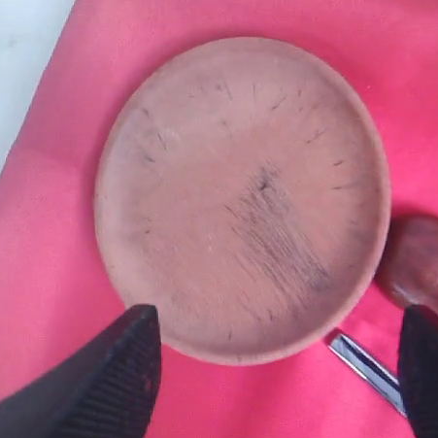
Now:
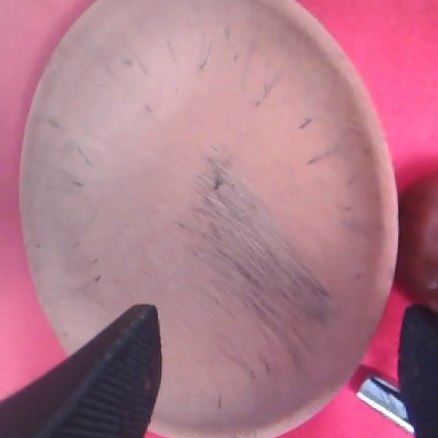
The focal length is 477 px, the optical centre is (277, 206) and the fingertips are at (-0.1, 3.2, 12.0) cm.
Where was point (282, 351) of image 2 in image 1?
[285, 307]
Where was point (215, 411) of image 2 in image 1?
[225, 341]
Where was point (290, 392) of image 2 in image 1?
[286, 335]
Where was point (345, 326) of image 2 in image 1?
[334, 297]
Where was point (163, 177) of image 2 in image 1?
[222, 171]
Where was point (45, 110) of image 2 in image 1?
[142, 101]
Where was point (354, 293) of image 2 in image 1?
[346, 277]
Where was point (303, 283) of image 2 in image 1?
[311, 265]
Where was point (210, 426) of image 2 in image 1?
[221, 350]
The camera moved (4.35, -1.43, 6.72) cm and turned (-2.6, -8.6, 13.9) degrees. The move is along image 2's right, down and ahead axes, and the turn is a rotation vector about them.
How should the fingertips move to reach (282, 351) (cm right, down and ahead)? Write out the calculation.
Same point in image 1: (285, 307)
Lens distortion: small
Corrected for the turn = (285, 307) rotated by (2.6, 8.6, -13.9) degrees = (378, 273)
Disparity in x = 378 − 282 = 96 px
Pixels from centre = 378 − 277 = 101 px
Depth = (focal length × move right − pixels from centre × move ahead) ÷ disparity = (477 × 4.35 − 101 × 6.72) ÷ 96 = (2074.95 − 678.72) ÷ 96 = 1396.23 ÷ 96 = 14.5 cm
Right of the camera = (x − centre x) × depth ÷ focal length = (282 − 277) × 14.5 ÷ 477 = 0.2 cm
Down from the camera = (y − centre y) × depth ÷ focal length = (351 − 206) × 14.5 ÷ 477 = 4.4 cm
Offset = (right, down, depth) − fingertips = (0.2, 4.4, 14.5) − (-0.1, 3.2, 12.0) = (0.3, 1.2, 2.5) cm
If I closed now, would that point be between the fingertips? no
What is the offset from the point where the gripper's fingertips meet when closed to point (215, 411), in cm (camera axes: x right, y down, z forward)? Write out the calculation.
Same point in image 1: (225, 341)
Lens distortion: small
Corrected for the turn = (225, 341) rotated by (2.6, 8.6, -13.9) degrees = (327, 318)
Disparity in x = 327 − 215 = 112 px
Pixels from centre = 327 − 277 = 50 px
Depth = (focal length × move right − pixels from centre × move ahead) ÷ disparity = (477 × 4.35 − 50 × 6.72) ÷ 112 = (2074.95 − 336) ÷ 112 = 1738.95 ÷ 112 = 15.5 cm
Right of the camera = (x − centre x) × depth ÷ focal length = (215 − 277) × 15.5 ÷ 477 = -2.0 cm
Down from the camera = (y − centre y) × depth ÷ focal length = (411 − 206) × 15.5 ÷ 477 = 6.7 cm
Offset = (right, down, depth) − fingertips = (-2.0, 6.7, 15.5) − (-0.1, 3.2, 12.0) = (-1.9, 3.5, 3.5) cm
If I closed now, would that point be between the fingertips? no
